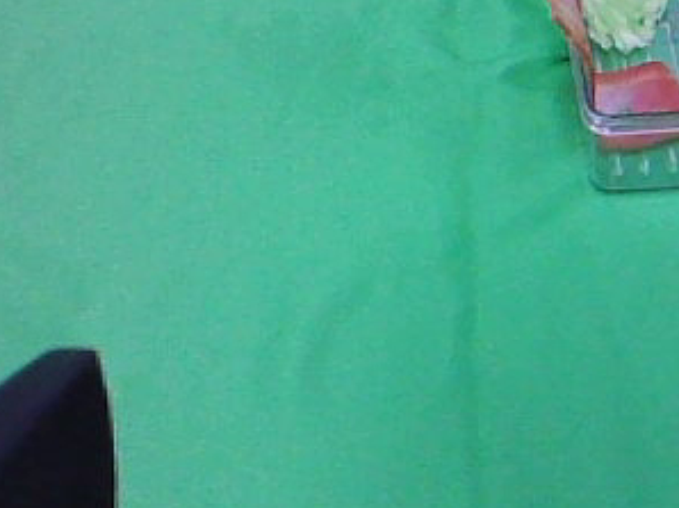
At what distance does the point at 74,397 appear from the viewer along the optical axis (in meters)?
0.114

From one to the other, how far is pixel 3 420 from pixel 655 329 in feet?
1.074

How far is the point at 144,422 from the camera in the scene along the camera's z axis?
40.4cm

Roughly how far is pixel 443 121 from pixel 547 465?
0.155 metres

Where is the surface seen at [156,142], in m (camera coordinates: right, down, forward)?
(-0.076, -0.047, 0.476)

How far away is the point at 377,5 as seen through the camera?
1.667 ft

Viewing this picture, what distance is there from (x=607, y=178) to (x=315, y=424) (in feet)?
0.478

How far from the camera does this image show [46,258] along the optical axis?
1.471 feet

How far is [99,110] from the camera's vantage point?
0.489m

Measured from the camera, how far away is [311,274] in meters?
0.430

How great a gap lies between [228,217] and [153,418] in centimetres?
8.5

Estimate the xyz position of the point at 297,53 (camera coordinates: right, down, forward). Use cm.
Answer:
(-1.9, -8.9, 49.6)

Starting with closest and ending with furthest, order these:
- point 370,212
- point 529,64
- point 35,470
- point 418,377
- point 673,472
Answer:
point 35,470
point 673,472
point 418,377
point 370,212
point 529,64

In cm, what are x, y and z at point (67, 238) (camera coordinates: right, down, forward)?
(-10.5, -0.7, 45.3)

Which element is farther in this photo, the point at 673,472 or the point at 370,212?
the point at 370,212

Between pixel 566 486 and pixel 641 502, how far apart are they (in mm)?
24

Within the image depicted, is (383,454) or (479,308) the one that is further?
(479,308)

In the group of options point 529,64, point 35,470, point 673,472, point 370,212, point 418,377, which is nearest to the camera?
point 35,470

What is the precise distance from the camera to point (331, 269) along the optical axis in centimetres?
43.0

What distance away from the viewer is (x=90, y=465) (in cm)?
11.9

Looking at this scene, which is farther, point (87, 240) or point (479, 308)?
point (87, 240)

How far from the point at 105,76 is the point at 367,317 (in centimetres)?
17.4

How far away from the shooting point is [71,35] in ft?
1.698
